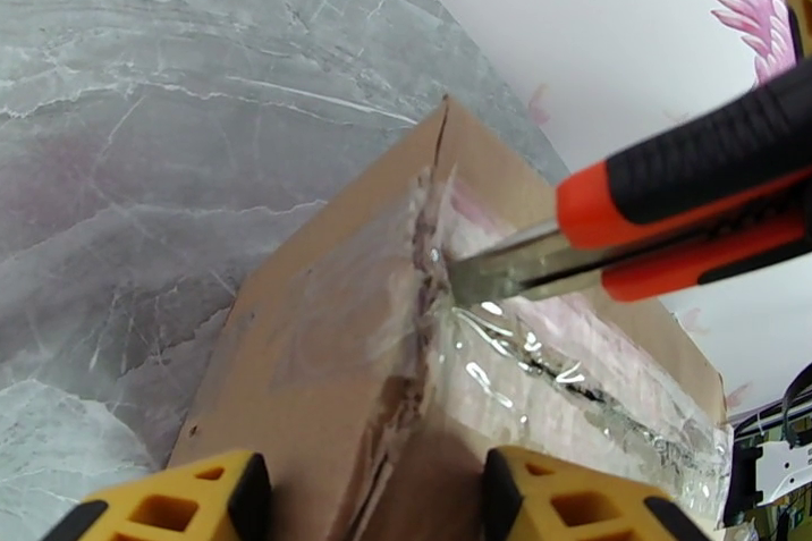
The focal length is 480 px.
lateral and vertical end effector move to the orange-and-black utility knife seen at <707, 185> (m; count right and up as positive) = [+0.043, +0.066]
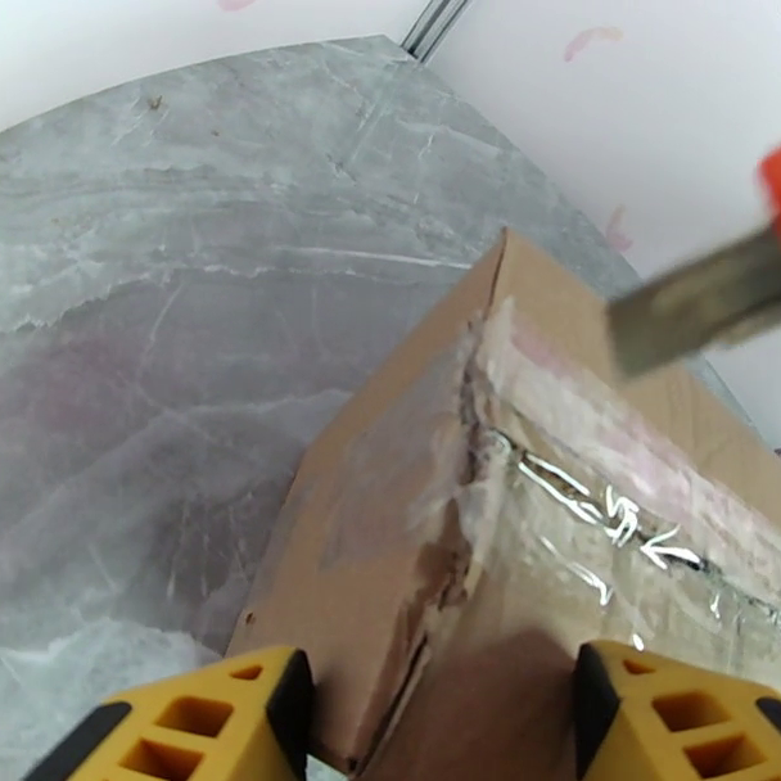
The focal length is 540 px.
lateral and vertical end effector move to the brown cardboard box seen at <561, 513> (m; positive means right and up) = [+0.021, +0.016]
